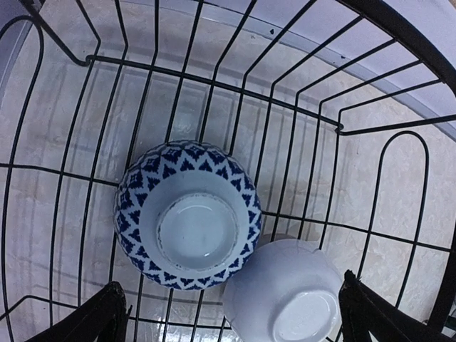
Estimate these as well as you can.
What move do the gripper fingers need, in their own frame, to reach the dish rack @ (214, 82)? -> 1.3 centimetres left, 6.5 centimetres up, 15.2 centimetres forward
